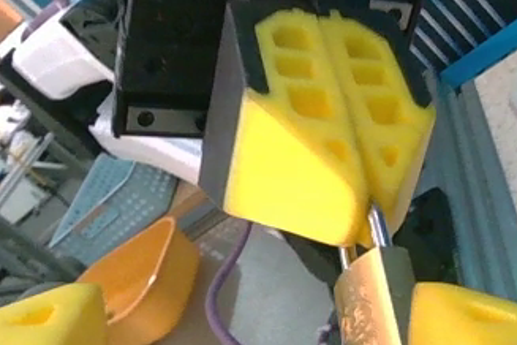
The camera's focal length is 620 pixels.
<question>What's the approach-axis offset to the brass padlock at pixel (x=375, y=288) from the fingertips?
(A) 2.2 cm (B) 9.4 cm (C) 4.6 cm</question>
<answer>(A) 2.2 cm</answer>
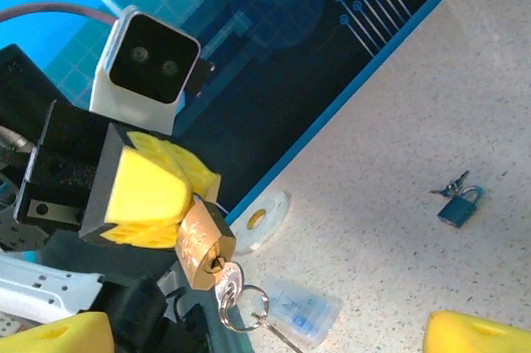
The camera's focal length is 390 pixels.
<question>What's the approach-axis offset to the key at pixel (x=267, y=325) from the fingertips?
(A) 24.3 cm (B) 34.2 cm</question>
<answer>(A) 24.3 cm</answer>
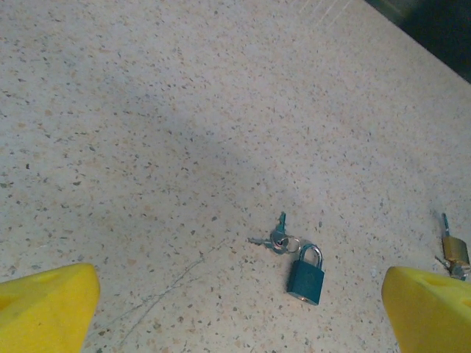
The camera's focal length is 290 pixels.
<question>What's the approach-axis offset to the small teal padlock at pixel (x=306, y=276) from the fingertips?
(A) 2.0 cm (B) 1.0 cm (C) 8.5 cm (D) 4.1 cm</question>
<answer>(C) 8.5 cm</answer>
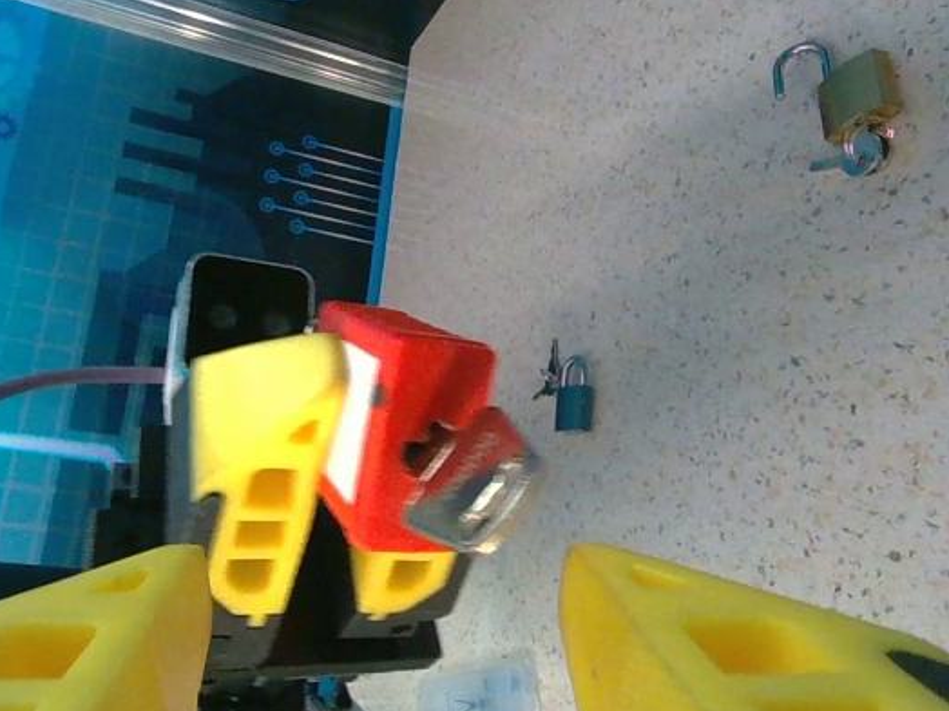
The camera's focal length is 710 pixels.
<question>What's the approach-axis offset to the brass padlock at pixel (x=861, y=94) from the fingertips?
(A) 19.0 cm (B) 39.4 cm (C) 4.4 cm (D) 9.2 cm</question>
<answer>(A) 19.0 cm</answer>
